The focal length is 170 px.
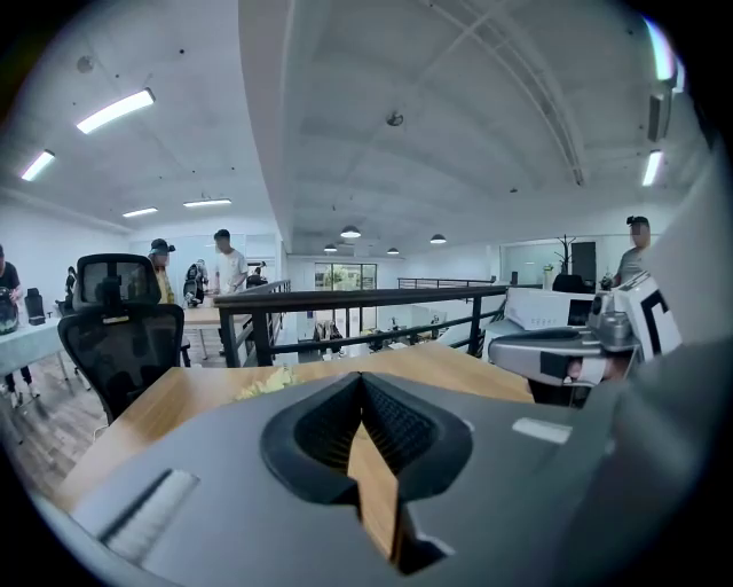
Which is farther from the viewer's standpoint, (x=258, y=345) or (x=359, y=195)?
(x=359, y=195)

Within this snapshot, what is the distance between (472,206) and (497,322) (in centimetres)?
588.6

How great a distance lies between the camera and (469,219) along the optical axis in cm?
543.2

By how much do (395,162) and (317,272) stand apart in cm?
464.2

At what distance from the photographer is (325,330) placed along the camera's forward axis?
785.3 cm

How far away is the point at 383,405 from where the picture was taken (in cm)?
8.1

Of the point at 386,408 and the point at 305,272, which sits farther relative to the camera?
the point at 305,272

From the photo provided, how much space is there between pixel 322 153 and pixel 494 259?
6285mm

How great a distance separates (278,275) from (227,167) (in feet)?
10.302

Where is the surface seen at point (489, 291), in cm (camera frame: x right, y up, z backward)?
(99.4, 0.2, -118.4)

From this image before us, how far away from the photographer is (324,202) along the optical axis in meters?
5.152

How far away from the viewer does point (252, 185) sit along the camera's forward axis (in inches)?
144.10

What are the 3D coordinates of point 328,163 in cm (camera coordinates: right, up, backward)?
(-79.4, 291.4, -334.1)

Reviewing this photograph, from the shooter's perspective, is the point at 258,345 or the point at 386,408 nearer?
the point at 386,408

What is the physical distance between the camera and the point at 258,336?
25.72 inches

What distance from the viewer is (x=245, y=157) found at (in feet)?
8.928

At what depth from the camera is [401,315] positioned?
8.803 metres

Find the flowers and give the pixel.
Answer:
[266, 382]
